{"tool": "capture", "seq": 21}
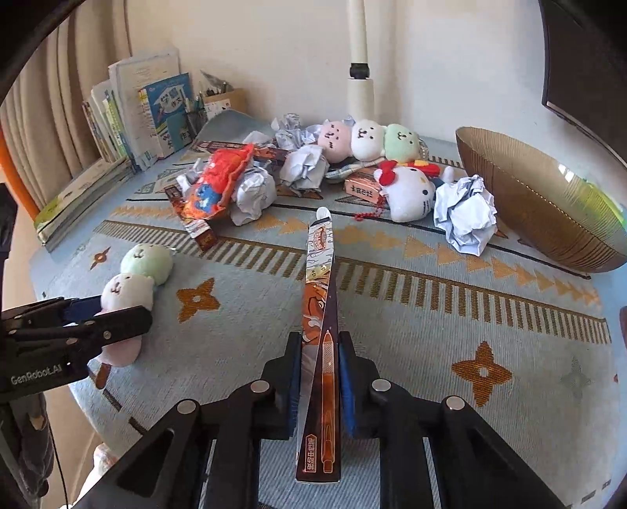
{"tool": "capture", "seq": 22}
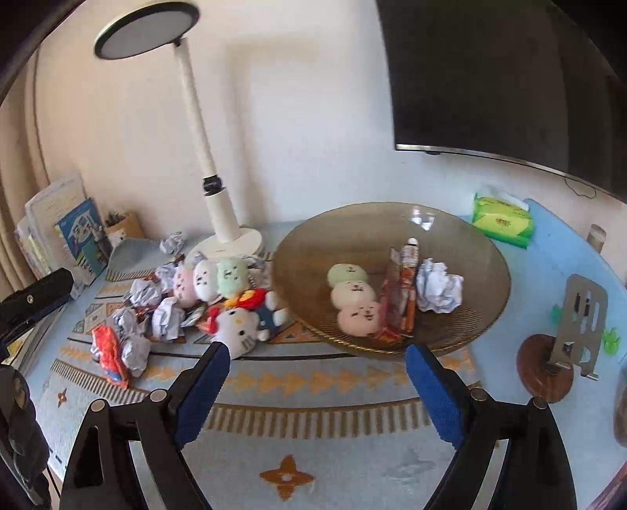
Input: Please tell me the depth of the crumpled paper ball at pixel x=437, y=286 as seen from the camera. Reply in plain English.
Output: Roughly 24.0 cm from the viewpoint.
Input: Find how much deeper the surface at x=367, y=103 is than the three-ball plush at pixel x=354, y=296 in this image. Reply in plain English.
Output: 8.3 cm behind.
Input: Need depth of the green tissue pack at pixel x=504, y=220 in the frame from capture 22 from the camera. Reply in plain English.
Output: About 33.9 cm.
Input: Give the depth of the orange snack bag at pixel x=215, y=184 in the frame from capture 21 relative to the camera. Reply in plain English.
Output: That's 18.8 cm.
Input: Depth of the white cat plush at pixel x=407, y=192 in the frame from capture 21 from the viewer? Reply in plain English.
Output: I'd say 18.3 cm.
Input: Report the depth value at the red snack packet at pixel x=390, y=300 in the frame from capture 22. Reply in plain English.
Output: Around 23.9 cm.
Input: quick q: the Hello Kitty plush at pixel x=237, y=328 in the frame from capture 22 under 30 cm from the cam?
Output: yes
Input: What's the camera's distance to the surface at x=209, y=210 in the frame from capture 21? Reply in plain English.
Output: The depth is 19.1 cm.
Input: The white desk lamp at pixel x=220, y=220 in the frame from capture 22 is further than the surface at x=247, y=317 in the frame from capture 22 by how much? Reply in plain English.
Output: Looks like 15.9 cm.
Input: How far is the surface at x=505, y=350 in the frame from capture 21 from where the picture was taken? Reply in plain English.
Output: It's roughly 11.6 cm from the lens.
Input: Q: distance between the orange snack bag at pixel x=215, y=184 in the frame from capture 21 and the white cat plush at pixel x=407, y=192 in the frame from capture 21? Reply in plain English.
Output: Somewhere around 16.5 cm.
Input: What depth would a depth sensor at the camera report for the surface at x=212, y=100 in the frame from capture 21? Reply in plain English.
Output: Maybe 37.6 cm.
